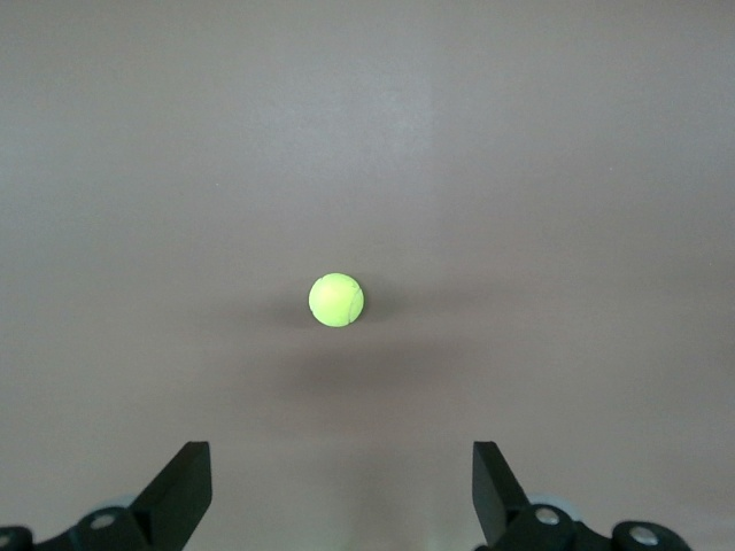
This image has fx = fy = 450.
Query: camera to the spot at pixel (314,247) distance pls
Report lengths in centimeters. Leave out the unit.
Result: 57
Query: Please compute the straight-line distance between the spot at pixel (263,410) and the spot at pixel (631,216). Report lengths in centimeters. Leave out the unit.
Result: 54
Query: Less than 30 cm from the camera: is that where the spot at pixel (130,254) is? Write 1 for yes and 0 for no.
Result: 0
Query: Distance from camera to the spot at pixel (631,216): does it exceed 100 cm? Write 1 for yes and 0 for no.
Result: 0
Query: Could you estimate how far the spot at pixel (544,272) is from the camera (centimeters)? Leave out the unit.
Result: 57
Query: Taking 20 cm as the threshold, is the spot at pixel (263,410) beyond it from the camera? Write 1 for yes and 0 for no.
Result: 1
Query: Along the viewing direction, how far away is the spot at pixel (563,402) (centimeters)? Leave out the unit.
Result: 61
